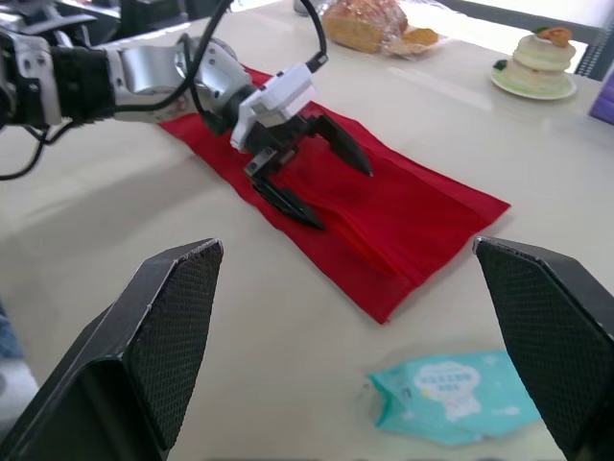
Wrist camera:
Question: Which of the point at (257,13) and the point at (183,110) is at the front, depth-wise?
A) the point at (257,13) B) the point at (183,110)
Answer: B

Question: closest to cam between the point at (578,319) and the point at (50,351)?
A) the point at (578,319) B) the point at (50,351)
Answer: A

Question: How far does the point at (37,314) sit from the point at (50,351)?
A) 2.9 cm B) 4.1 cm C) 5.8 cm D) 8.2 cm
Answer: B

